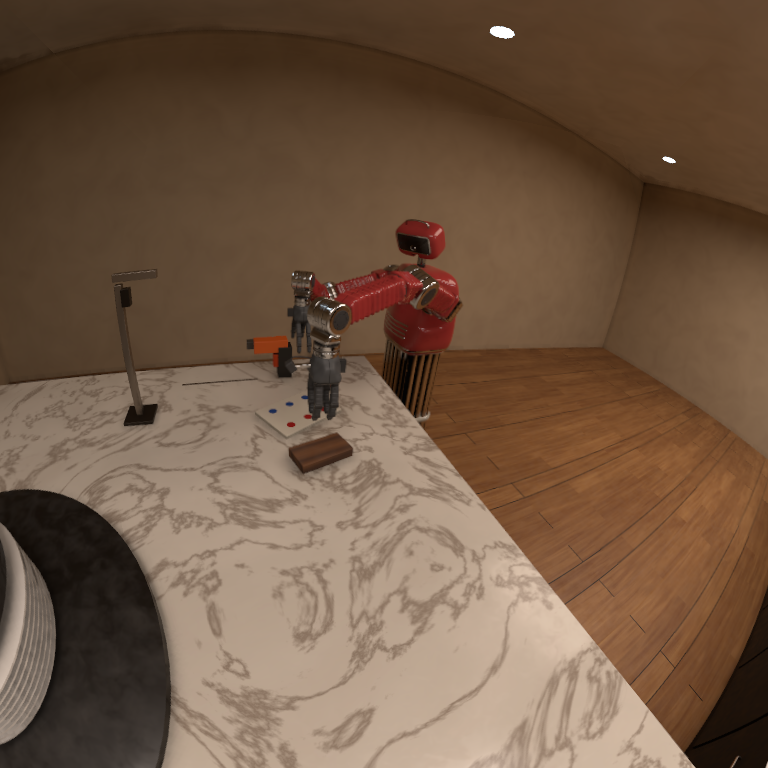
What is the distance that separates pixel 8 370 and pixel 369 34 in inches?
186.45

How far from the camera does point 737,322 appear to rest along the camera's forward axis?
10.416 feet

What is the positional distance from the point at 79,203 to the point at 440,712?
373.1 cm

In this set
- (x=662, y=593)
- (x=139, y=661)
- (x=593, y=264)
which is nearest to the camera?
(x=139, y=661)

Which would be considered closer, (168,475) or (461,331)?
(168,475)

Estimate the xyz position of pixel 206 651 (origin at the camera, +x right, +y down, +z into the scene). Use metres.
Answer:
(-0.288, 0.435, 0.401)

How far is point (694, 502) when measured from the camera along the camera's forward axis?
2.064 meters

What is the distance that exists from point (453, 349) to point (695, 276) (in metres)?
4.193

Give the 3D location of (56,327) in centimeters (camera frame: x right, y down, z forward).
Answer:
(-312.5, -53.9, 227.7)

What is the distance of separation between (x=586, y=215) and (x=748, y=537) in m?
4.472

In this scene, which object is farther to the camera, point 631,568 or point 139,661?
point 631,568

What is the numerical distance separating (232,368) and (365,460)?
2.228ft

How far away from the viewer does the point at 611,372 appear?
4.513 metres

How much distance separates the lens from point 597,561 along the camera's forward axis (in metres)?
1.622

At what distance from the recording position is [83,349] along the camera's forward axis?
8.219 ft

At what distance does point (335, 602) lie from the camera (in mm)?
539

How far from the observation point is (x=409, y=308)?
1.403 m

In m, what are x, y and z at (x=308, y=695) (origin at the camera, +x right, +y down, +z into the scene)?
(-0.115, 0.474, 0.375)

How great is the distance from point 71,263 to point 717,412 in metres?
8.132

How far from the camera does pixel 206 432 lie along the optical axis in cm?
89.9

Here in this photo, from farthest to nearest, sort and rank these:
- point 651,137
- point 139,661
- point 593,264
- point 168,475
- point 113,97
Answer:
point 593,264 → point 651,137 → point 113,97 → point 168,475 → point 139,661

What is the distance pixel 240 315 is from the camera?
10.067 ft
